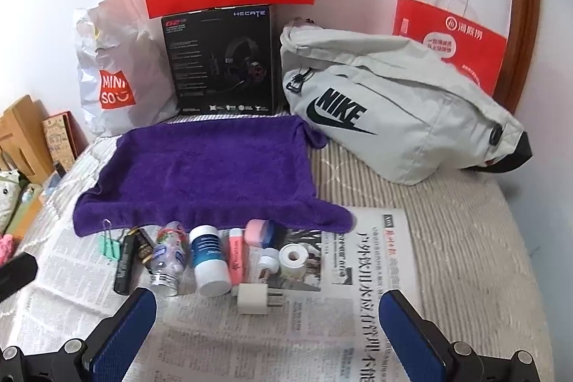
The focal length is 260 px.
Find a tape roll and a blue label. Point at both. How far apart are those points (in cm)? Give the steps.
Tape roll: pixel (294, 255), depth ≈ 27.5 cm
Blue label: pixel (206, 247), depth ≈ 27.3 cm
Difference in the image plane ≈ 9.4 cm
Depth difference = 27.5 - 27.3 = 0.2 cm
Straight-line distance = sqrt(difference in the image plane^2 + depth difference^2) = sqrt(9.4^2 + 0.2^2) = 9.4 cm
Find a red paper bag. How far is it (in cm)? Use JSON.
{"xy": [459, 41], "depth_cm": 30.1}
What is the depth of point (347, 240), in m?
0.31
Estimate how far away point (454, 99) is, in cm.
24.1
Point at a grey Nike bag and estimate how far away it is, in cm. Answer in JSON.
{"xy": [381, 95], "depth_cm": 31.9}
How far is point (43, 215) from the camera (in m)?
0.37
